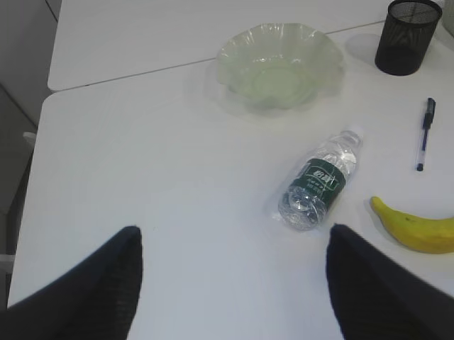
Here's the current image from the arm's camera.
If the gripper must move toward the banana, should it shift left or right in the camera image?
A. left B. right

B

Does a rightward nudge carry the banana toward the centre or away from the centre of the image?
A. away from the centre B. toward the centre

A

Which vertical line of a 3x3 composition grid lies farther from the bottle located at 308,198: right or left?
A. left B. right

A

